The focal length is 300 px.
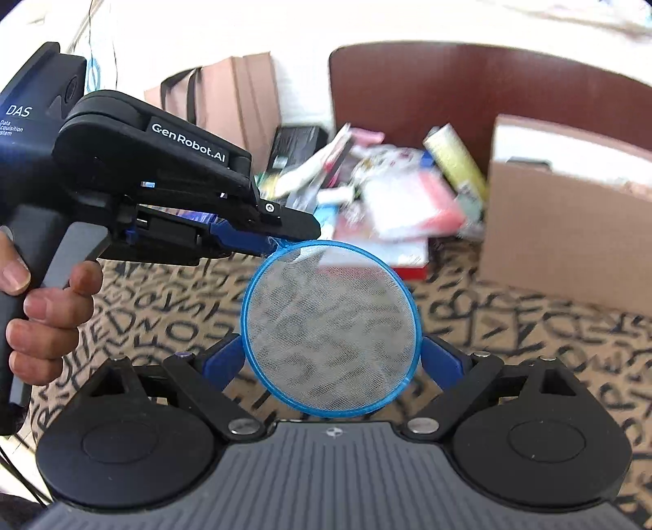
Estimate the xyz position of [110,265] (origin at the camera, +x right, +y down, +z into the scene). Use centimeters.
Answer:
(-33.1, 0.2, 36.2)

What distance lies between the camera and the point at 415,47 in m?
0.388

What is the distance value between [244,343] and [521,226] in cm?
22.2

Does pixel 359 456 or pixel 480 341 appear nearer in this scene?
pixel 359 456

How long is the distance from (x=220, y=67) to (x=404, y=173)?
38.8 centimetres

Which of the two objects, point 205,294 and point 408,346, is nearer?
point 408,346

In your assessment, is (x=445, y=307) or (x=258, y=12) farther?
(x=258, y=12)

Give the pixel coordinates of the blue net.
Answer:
[330,332]

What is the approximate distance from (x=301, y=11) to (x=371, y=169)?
1.264ft

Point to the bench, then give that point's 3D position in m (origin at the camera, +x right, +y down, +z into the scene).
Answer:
[530, 347], at (0.149, 0.063, 0.192)

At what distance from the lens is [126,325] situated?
25.6 centimetres

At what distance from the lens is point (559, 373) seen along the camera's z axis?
0.069 m

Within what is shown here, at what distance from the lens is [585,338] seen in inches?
7.25

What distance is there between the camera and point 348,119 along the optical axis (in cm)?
51.2

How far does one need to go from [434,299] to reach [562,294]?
0.129 metres

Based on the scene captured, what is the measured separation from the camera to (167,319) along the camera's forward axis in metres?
0.263

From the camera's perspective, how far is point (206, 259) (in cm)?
35.0

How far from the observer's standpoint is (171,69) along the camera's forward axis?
2.065 ft

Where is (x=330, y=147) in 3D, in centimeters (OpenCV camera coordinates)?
(-0.6, -15.5, 38.5)
